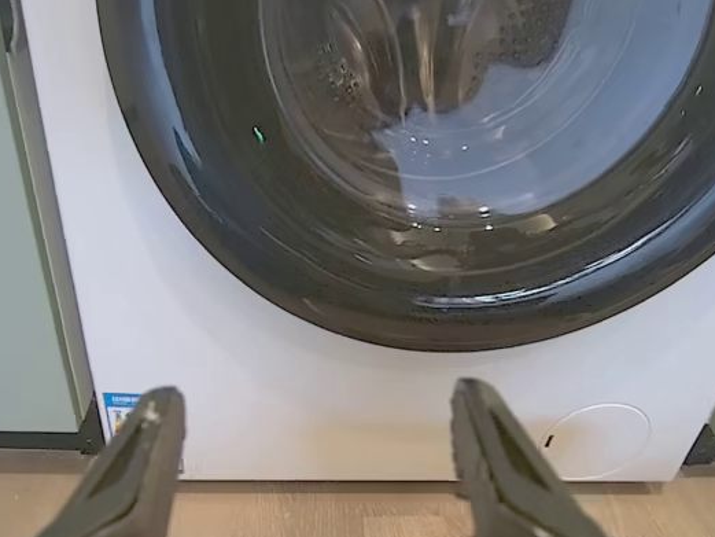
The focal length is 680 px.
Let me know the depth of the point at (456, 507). Approximately 700 millimeters.
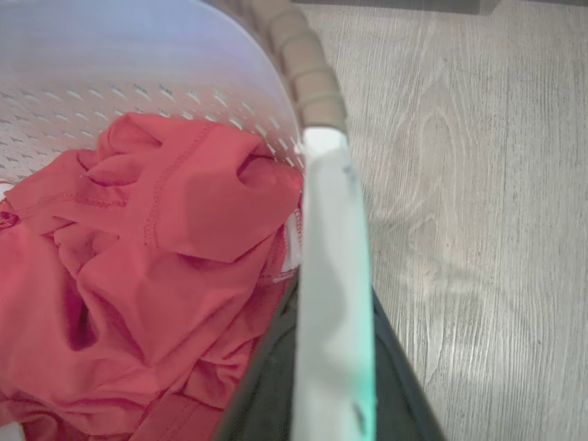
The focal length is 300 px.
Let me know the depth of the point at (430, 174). Approximately 286 millimeters.
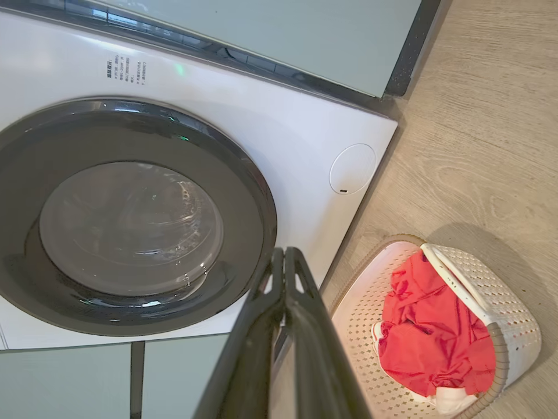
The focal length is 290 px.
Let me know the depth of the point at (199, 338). Approximately 726 millimeters.
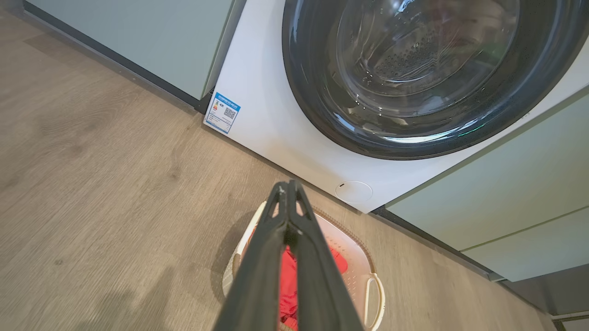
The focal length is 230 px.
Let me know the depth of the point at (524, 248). Approximately 790 millimeters.
